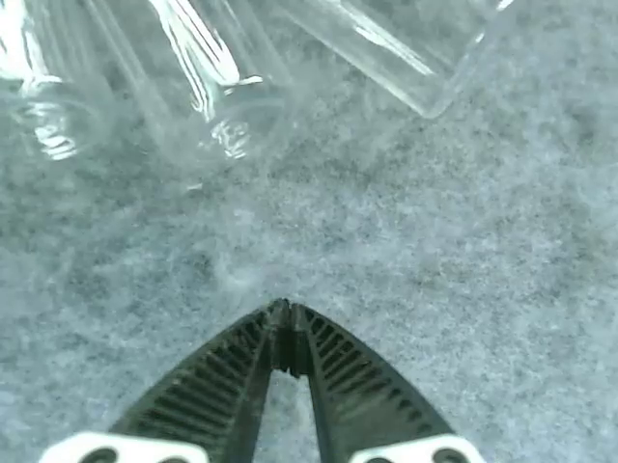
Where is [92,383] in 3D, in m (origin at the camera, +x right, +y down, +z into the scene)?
(-0.068, 0.045, 0.131)

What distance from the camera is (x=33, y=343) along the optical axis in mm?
132

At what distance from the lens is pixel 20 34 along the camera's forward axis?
0.146 m

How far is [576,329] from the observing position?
0.454ft

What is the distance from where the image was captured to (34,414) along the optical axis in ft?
0.423

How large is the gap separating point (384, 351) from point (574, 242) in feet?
0.234

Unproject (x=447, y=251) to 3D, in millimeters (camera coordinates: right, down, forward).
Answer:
(41, 6, 141)

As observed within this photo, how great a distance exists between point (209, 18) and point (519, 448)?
0.562ft

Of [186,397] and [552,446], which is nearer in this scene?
[186,397]

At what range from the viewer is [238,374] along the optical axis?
0.098 metres

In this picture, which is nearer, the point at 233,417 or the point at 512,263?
the point at 233,417

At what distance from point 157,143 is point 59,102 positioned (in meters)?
0.036

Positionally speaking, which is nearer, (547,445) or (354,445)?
(354,445)

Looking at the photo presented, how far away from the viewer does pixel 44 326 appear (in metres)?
0.133

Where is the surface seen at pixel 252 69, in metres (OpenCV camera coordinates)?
(-0.023, -0.055, 0.147)

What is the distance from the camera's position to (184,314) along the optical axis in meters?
0.135

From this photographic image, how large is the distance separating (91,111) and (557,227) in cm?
15.8

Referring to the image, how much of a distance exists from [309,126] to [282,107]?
11mm

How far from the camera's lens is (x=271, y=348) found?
11.3 centimetres

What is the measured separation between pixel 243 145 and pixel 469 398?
0.353ft

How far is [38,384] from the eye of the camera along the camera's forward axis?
0.130 metres
